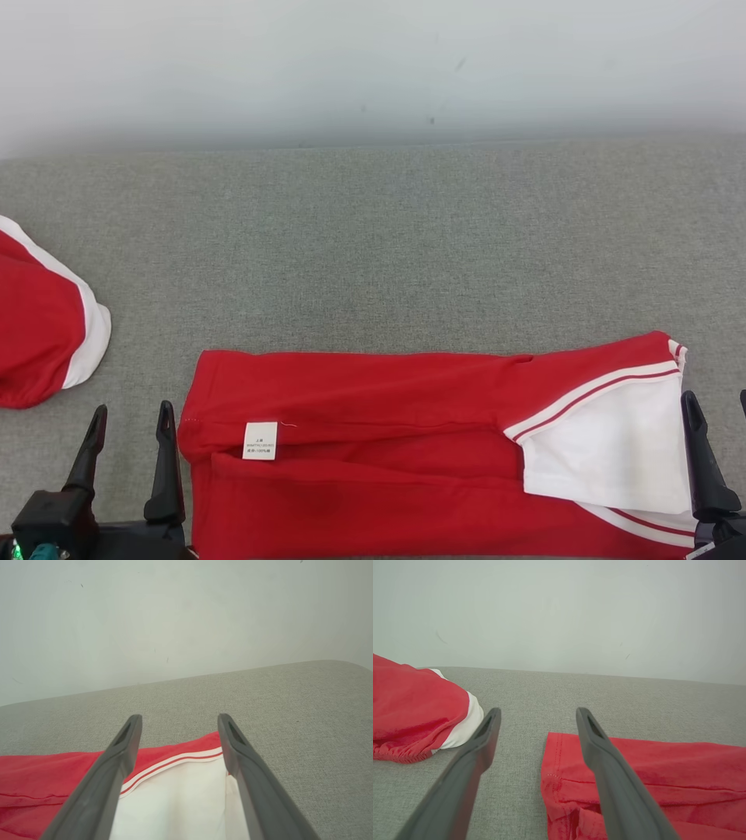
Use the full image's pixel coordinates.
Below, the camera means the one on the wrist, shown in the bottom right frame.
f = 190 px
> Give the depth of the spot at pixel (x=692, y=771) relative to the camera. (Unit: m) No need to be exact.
0.19 m
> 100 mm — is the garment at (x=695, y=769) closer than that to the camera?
no
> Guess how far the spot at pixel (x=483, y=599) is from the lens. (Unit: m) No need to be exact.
0.46 m
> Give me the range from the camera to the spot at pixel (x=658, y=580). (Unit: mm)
490 mm
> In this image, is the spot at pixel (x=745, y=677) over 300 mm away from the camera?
yes
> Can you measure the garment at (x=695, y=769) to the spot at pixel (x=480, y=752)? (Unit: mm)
207 mm
